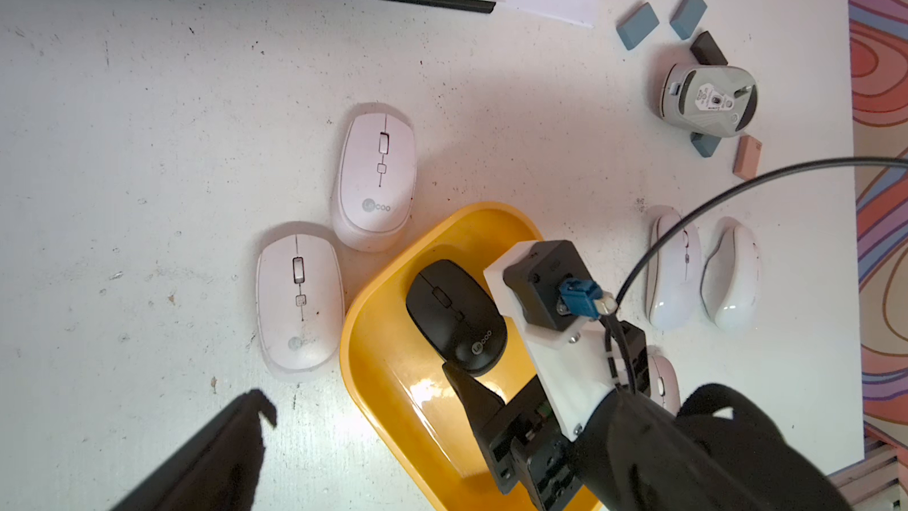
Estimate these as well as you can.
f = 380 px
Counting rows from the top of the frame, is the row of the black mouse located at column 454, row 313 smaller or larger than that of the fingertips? smaller
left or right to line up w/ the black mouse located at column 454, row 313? right
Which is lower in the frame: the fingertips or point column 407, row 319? the fingertips
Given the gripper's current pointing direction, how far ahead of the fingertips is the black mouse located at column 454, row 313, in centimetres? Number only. 15
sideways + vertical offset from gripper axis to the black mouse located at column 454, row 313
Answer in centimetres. 1 to the right and 10 down
